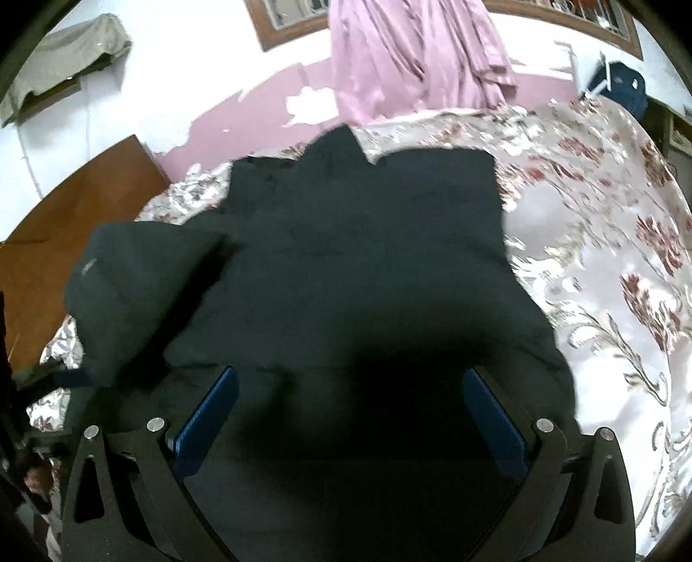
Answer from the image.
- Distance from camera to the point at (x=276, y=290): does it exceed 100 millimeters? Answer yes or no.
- Yes.
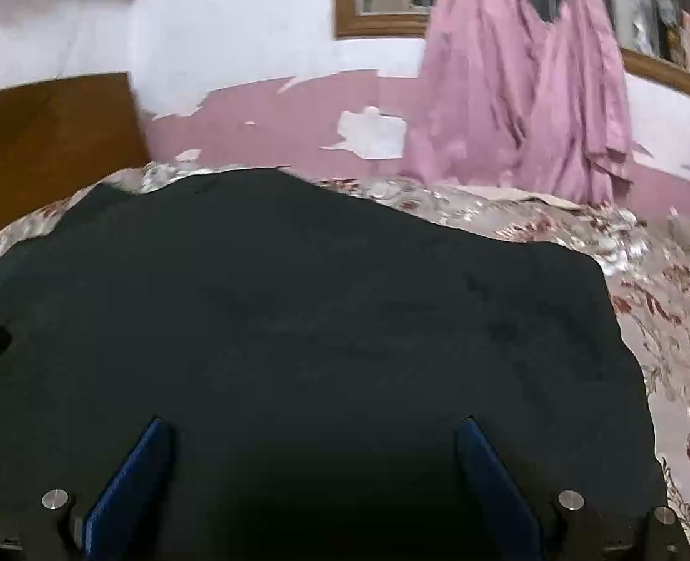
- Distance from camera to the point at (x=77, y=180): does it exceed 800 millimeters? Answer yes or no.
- Yes.
